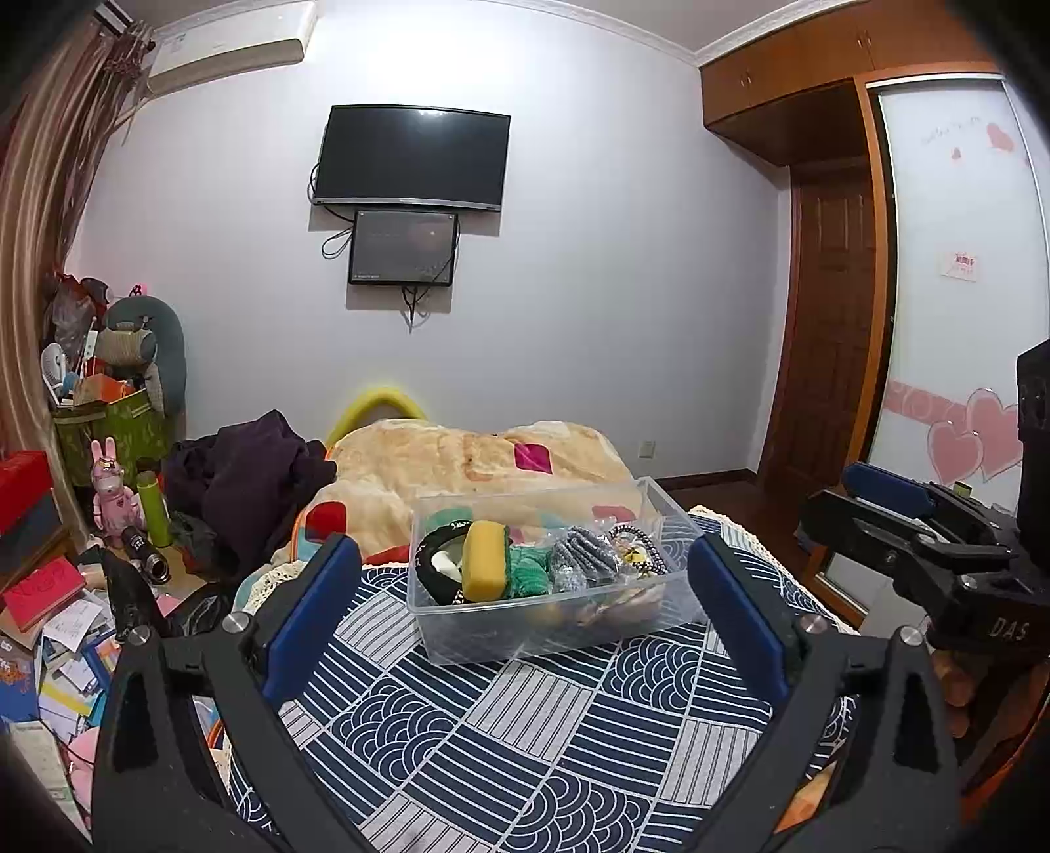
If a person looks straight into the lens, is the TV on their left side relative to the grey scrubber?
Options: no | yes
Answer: no
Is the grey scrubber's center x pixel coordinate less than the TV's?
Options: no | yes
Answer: no
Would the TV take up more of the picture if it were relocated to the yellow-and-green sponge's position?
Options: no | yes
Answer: yes
